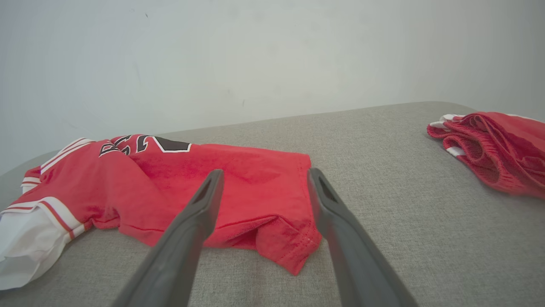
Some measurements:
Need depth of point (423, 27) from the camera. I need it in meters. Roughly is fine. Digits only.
0.48

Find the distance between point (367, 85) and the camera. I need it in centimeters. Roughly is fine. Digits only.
55

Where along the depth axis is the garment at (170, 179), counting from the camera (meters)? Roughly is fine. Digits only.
0.24

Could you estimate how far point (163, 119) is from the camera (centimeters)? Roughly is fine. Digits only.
62

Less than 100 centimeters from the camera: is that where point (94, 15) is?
yes

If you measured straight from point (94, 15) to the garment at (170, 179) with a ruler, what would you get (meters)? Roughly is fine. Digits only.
0.57

